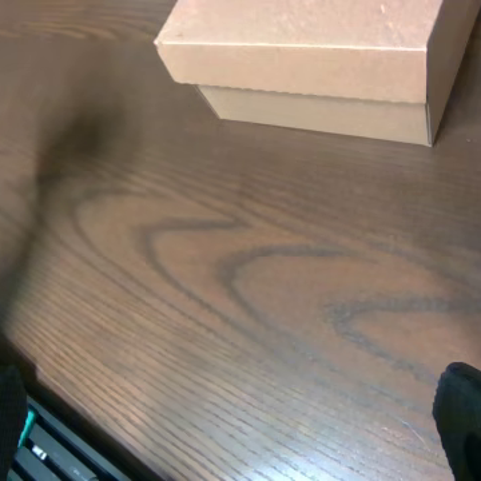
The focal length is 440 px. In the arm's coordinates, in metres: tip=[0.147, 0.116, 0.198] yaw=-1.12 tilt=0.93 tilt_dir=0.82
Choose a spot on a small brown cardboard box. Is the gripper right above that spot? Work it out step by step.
Small brown cardboard box: pixel (328, 66)
Where the gripper would land: (377, 417)
Offset right in the picture ≈ 0.010 m (as if seen from straight overhead; perspective puts the point's pixel left of the landing spot)
Offset up in the picture ≈ 0.198 m
Picture right, in the arm's axes = (cos(yaw), sin(yaw)) = (cos(-1.12), sin(-1.12)) = (0.436, -0.900)
Picture up, in the arm's axes = (-sin(yaw), cos(yaw)) = (0.900, 0.436)
Move = offset right × picture right + offset up × picture up = 0.010 × (0.436, -0.900) + 0.198 × (0.900, 0.436) = (0.183, 0.077) m
New position = tip + move = (0.147, 0.116) + (0.183, 0.077) = (0.330, 0.193) m
Length of the move = √(0.183² + 0.077²) = 0.199 m
Lined up (within 0.02 m)? 0.199 ≥ 0.02, so no
